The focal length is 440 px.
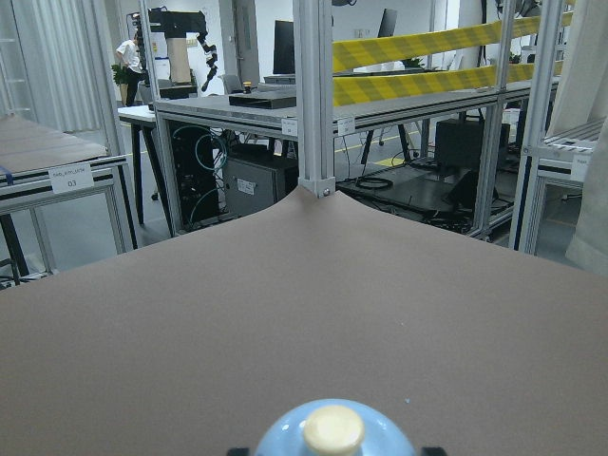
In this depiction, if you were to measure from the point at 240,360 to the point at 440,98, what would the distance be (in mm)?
1661

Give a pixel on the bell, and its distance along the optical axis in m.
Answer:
[332, 432], 0.159 m

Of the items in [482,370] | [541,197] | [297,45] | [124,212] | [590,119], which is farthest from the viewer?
[590,119]

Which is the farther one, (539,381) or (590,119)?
(590,119)

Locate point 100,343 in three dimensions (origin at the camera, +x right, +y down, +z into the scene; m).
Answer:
(-0.136, 0.076, 0.294)

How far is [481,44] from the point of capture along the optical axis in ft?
6.333

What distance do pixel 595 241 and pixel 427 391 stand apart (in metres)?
0.798

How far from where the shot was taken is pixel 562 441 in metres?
0.206

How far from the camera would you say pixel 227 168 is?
232.0 cm

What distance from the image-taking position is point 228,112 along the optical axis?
172.3 centimetres

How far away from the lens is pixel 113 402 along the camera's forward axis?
0.242 metres

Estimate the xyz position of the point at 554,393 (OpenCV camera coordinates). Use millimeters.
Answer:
(134, 88, 235)

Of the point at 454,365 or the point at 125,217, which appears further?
the point at 125,217

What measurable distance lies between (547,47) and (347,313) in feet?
2.769

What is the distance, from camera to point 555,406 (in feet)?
0.744

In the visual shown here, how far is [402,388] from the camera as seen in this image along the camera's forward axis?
0.797ft

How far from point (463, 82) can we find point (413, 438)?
6.430 ft

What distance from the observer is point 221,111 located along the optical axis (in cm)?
175.6
